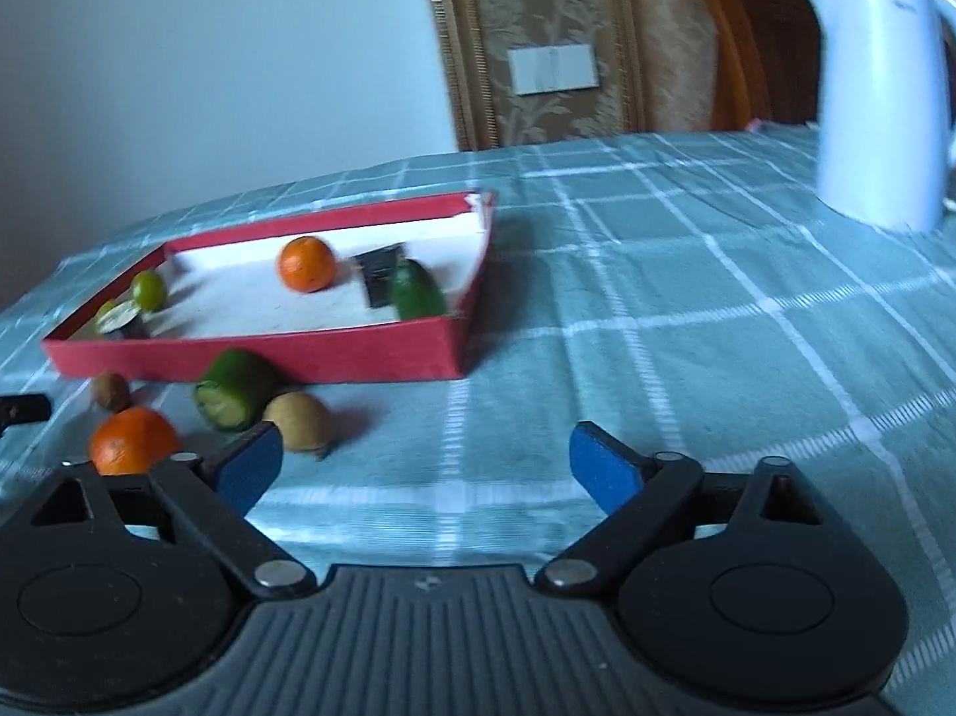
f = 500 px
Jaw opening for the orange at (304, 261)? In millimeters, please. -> About 40 millimeters, judging by the image.
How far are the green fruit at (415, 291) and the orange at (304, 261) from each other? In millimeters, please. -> Best guess: 101 millimeters.
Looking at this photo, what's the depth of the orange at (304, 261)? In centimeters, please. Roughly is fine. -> It's about 33 centimeters away.
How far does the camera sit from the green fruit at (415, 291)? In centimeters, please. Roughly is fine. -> Somewhere near 27 centimeters.
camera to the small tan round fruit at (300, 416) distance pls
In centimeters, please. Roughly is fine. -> The small tan round fruit at (300, 416) sits about 20 centimeters away.
